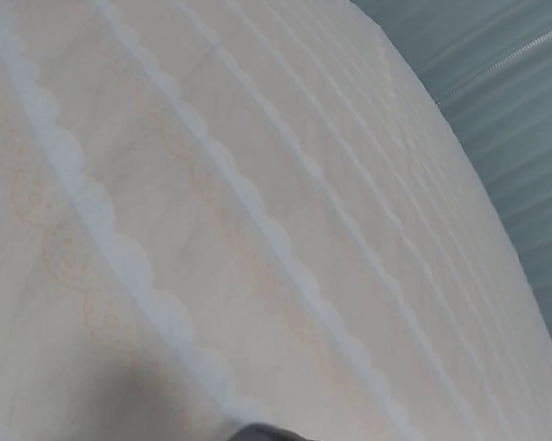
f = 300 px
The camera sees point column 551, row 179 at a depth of 1004 mm.
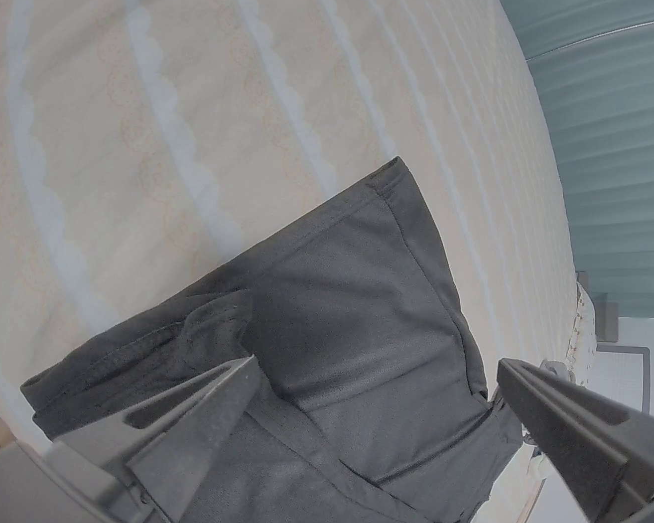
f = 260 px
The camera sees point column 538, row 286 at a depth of 481 mm.
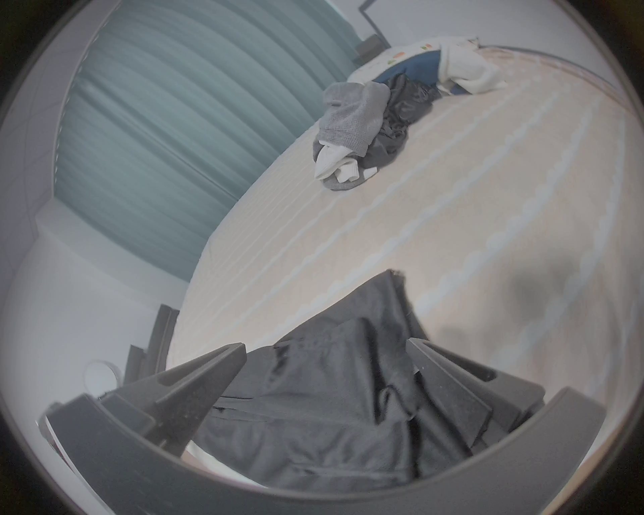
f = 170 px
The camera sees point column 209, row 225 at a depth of 1629 mm.
